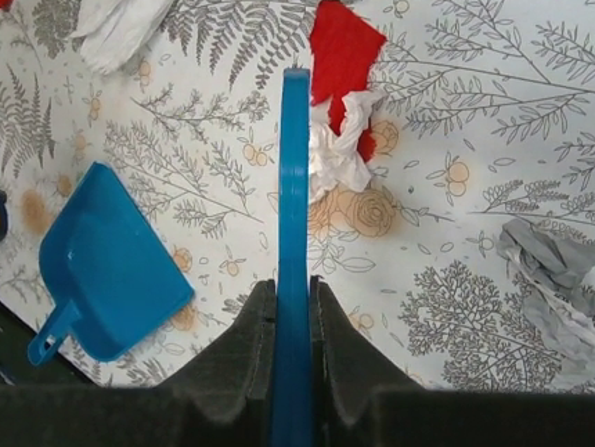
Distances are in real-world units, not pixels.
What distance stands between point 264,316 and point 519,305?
181 mm

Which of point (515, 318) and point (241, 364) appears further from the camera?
point (515, 318)

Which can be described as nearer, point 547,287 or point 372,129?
point 547,287

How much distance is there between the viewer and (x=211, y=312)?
14.65 inches

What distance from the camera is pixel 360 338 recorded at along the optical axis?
0.101 metres

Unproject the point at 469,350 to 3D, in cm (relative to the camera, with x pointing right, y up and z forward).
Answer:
(8.7, -6.4, 27.2)

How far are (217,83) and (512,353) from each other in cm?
22.7

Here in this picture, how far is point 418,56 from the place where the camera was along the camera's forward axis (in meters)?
0.263

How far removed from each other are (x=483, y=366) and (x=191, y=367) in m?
0.218

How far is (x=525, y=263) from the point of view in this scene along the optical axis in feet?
0.773

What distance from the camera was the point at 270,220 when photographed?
33.0cm

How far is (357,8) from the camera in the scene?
277 mm

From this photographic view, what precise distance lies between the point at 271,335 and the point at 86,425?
7.0cm

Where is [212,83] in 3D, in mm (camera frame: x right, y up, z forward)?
(-53, 87, 339)

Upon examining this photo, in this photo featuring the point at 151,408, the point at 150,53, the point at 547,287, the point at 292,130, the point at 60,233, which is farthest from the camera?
the point at 60,233

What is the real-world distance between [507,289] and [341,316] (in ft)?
0.554

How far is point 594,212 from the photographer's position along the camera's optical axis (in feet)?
0.757

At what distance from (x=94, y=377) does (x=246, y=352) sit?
41.9 cm

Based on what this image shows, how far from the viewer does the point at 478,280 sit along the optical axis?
264 millimetres

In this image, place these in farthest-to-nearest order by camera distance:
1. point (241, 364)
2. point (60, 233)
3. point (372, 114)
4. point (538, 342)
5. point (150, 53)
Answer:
point (60, 233) → point (150, 53) → point (372, 114) → point (538, 342) → point (241, 364)

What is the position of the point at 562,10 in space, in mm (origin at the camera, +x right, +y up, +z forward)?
(111, 89, 225)

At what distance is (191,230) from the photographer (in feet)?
1.214

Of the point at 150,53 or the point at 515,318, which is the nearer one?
the point at 515,318
